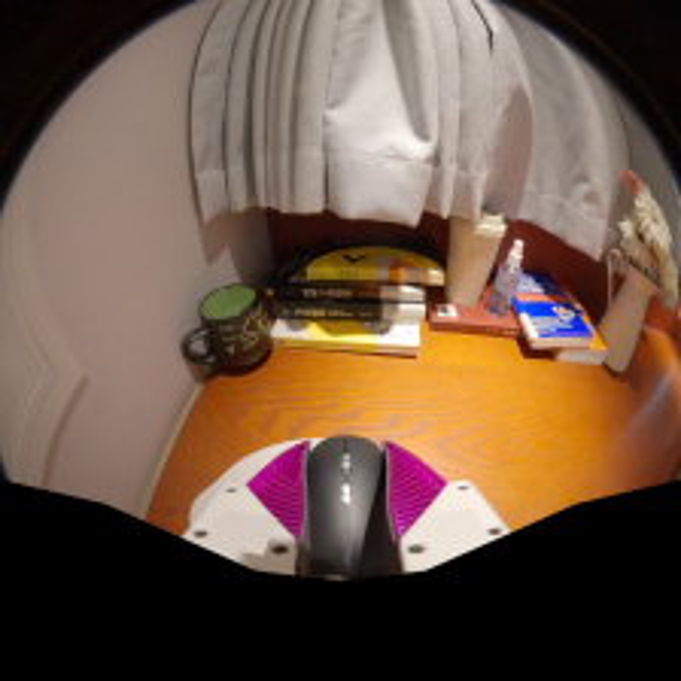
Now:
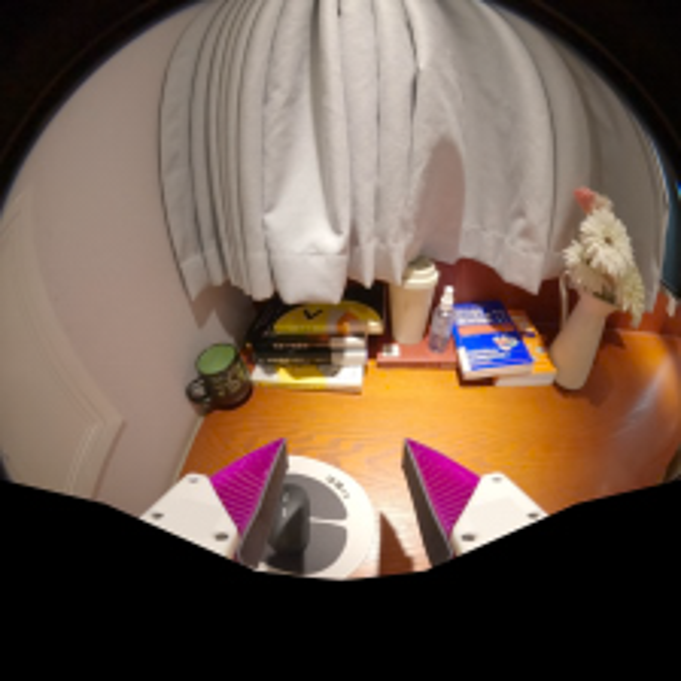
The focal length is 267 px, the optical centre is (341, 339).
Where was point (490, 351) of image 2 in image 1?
[552, 319]
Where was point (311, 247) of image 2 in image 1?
[389, 149]
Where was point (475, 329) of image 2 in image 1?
[533, 297]
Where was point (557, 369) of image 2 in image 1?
[609, 348]
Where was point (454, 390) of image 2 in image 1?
[518, 361]
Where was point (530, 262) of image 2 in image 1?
[594, 227]
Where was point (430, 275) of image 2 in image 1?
[498, 224]
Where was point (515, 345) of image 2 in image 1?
[573, 317]
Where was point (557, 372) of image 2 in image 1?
[608, 351]
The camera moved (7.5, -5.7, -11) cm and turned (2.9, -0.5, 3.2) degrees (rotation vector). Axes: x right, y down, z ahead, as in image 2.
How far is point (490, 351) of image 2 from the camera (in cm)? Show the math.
In image 1: (552, 319)
Lens distortion: too large to triangulate
Depth by eye ≈ 44.5 cm
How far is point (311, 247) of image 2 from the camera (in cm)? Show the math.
In image 1: (389, 149)
Lens distortion: too large to triangulate
Depth by eye ≈ 32.0 cm
